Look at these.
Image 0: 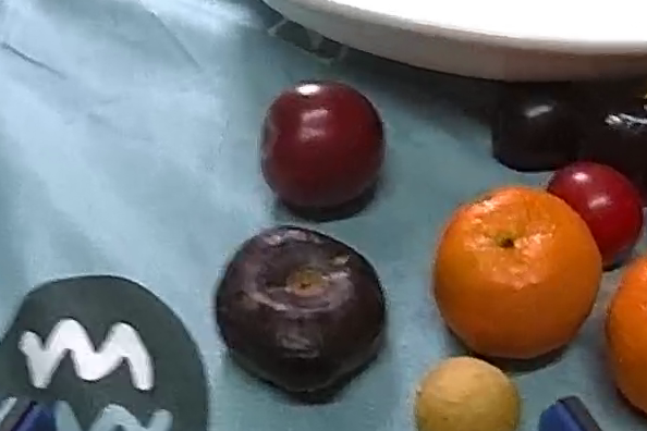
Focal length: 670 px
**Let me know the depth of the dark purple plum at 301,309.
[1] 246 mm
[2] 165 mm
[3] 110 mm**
[2] 165 mm

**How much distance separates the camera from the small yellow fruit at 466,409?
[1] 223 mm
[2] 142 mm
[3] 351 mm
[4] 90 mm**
[2] 142 mm

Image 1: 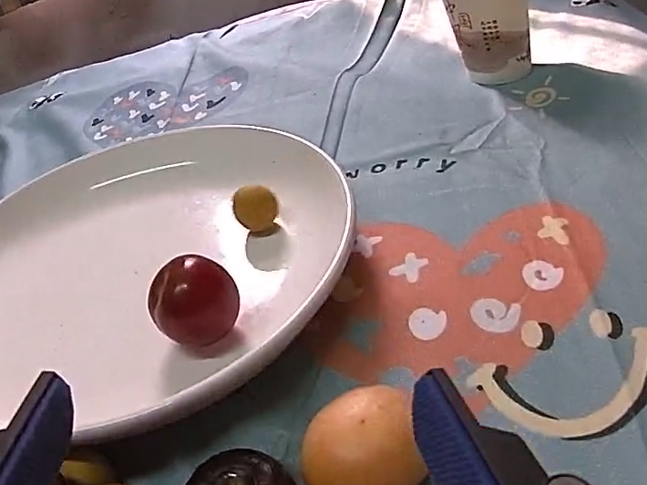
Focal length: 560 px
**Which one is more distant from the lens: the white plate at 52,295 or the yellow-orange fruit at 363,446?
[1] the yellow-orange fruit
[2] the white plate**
[2] the white plate

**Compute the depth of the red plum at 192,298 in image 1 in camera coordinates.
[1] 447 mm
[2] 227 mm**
[2] 227 mm

